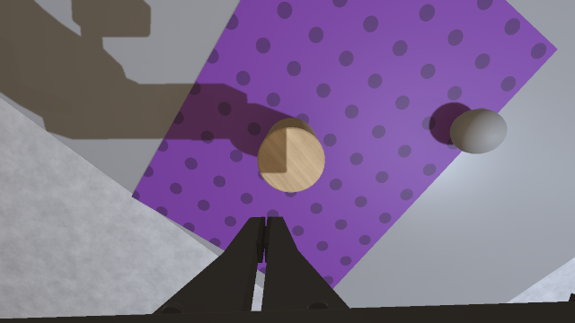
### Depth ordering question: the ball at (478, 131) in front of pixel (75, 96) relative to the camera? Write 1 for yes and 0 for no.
1

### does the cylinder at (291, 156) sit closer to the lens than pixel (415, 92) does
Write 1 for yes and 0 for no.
1

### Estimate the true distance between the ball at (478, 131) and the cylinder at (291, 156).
6.2 inches.

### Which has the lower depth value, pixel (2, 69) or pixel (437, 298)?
Pixel (2, 69).

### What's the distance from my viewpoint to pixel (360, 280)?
11.3 inches.

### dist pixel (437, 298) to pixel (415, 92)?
9.8 inches.

